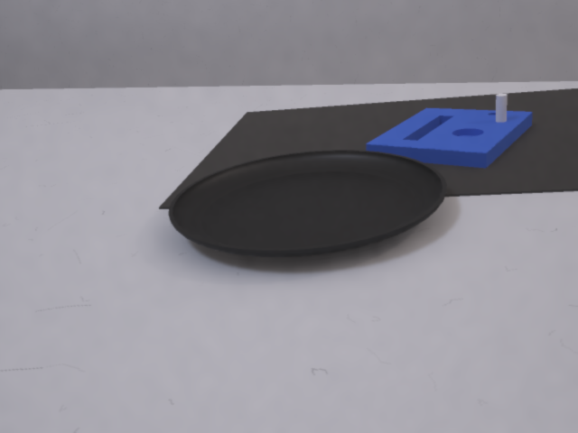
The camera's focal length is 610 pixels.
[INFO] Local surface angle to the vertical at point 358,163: 64 degrees
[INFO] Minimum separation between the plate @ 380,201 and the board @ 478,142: 2.6cm
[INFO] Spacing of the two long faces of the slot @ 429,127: 1.3cm
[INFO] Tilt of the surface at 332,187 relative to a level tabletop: 0 degrees
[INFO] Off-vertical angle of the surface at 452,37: 0 degrees
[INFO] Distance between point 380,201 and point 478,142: 11.6cm
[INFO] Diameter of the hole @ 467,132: 2.4cm
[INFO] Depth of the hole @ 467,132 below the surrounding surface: 0.5cm
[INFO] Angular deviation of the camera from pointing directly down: 68 degrees
